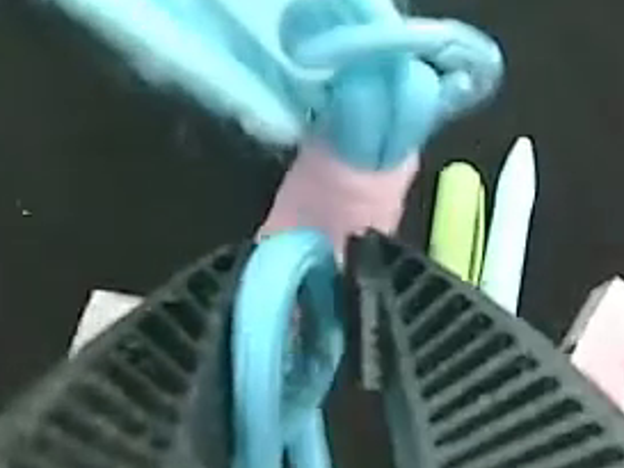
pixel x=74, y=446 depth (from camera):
10.0 centimetres.
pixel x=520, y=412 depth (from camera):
10.1 centimetres.
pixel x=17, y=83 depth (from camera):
27.8 centimetres.
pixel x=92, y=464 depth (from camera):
9.8 centimetres.
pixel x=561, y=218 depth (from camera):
30.5 centimetres.
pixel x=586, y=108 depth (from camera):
31.8 centimetres.
